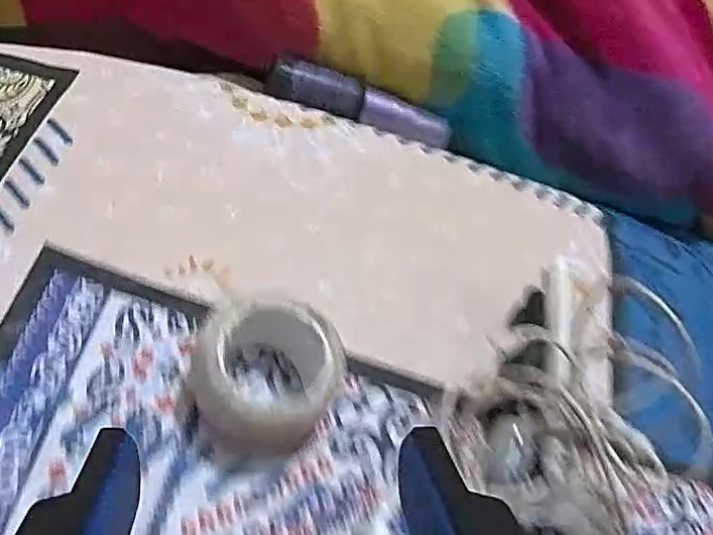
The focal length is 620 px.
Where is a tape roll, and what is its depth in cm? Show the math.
Location: (260, 427)
Endpoints: (189, 378), (344, 378)
Span in the image = 344 - 189 = 155 px
Actual span: about 3.8 cm
Distance = focal length * actual span / span in the image = 620 * 3.8 / 155 = 15.2 cm
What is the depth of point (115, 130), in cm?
20.6
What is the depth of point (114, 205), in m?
0.19
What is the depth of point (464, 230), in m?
0.21
